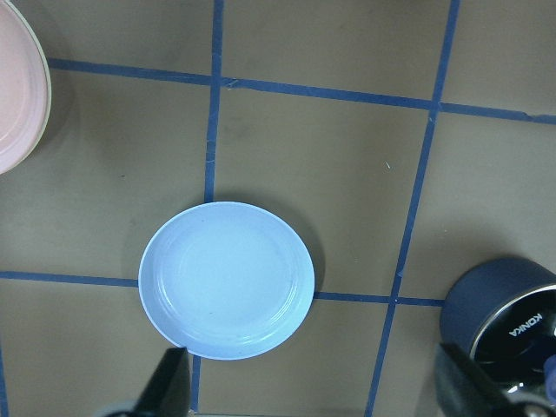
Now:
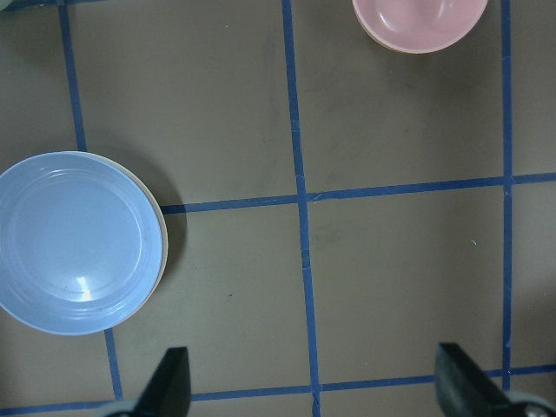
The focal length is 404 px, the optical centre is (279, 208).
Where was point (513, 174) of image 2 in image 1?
[442, 100]
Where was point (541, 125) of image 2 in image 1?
[481, 52]
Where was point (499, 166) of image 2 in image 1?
[430, 88]
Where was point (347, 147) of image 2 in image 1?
[274, 31]
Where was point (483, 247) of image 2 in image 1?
[396, 171]
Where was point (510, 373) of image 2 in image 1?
[396, 301]
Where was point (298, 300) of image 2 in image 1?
[195, 194]
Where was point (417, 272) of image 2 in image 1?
[325, 186]
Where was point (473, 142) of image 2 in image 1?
[409, 55]
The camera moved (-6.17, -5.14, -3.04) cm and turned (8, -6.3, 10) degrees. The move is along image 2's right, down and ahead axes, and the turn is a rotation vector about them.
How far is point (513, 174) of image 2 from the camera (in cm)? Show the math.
Match in image 1: (442, 100)
Lens distortion: small
Corrected for the turn = (442, 100) rotated by (-8, 6.3, -10) degrees = (473, 124)
Shift in y = 124 - 174 = -50 px
Pixels from centre = 124 - 208 = -84 px
Depth = (focal length * move down - pixels from centre * move ahead) / shift = (404 * (-5.14) - (-84) * (-3.04)) / (-50) = (-2076.56 - 255.36) / (-50) = -2331.92 / (-50) = 46.6 cm
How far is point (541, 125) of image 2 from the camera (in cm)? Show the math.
Match in image 1: (481, 52)
Lens distortion: small
Corrected for the turn = (481, 52) rotated by (-8, 6.3, -10) degrees = (501, 70)
Shift in y = 70 - 125 = -55 px
Pixels from centre = 70 - 208 = -138 px
Depth = (focal length * move down - pixels from centre * move ahead) / shift = (404 * (-5.14) - (-138) * (-3.04)) / (-55) = (-2076.56 - 419.52) / (-55) = -2496.08 / (-55) = 45.4 cm
